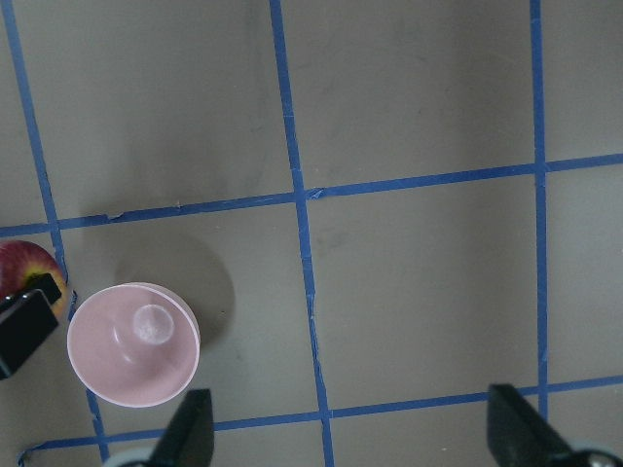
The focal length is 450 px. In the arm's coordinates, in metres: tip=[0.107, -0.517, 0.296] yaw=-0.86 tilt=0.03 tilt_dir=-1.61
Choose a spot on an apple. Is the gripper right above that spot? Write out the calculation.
Apple: pixel (24, 260)
Where the gripper would land: (322, 257)
Error right in the image ≈ -0.239 m
Error up in the image ≈ 0.020 m
Image right, in the arm's axes = (cos(yaw), sin(yaw)) = (cos(-0.86), sin(-0.86)) = (0.652, -0.758)
Image up, in the arm's axes = (-sin(yaw), cos(yaw)) = (0.758, 0.652)
Move = error right × image right + error up × image up = -0.239 × (0.652, -0.758) + 0.020 × (0.758, 0.652) = (-0.141, 0.194) m
Target = tip + move = (0.107, -0.517) + (-0.141, 0.194) = (-0.034, -0.323) m
Distance to move = √((-0.141)² + 0.194²) = 0.240 m
Lined up (within 0.02 m)? 0.240 ≥ 0.02, so no
